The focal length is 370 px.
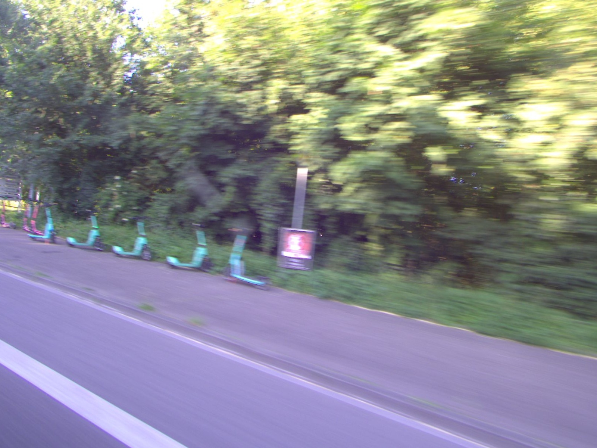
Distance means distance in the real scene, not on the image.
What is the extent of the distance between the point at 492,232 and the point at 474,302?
180cm

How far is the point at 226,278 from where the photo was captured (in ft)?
27.1

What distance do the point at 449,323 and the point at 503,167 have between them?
9.73 feet

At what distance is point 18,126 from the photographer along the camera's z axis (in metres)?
12.4

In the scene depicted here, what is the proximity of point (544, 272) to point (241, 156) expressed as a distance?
7.42m

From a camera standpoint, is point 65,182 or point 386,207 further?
point 65,182

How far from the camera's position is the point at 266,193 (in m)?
9.43

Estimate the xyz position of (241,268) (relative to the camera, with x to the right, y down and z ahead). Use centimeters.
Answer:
(-127, 97, 812)

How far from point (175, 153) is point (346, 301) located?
7.24 m

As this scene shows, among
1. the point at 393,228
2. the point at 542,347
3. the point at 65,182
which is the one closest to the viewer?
the point at 542,347

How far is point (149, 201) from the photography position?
14.1m

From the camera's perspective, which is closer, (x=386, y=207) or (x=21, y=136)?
(x=386, y=207)

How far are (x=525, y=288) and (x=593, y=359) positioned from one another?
6.16 ft

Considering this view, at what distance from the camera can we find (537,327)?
238 inches

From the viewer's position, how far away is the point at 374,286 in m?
7.78

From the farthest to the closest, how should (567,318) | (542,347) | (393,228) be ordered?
(393,228)
(567,318)
(542,347)

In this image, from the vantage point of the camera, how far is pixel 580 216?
20.6 feet

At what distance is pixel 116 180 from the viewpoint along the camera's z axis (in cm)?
1381

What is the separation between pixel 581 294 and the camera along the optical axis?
6.43m

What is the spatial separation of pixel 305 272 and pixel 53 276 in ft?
16.7

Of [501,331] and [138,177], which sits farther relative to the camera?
[138,177]

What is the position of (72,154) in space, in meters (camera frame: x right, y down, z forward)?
(-9.14, -2.68, 14.59)

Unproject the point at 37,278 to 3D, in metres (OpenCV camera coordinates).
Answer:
(-4.93, 0.99, 6.74)
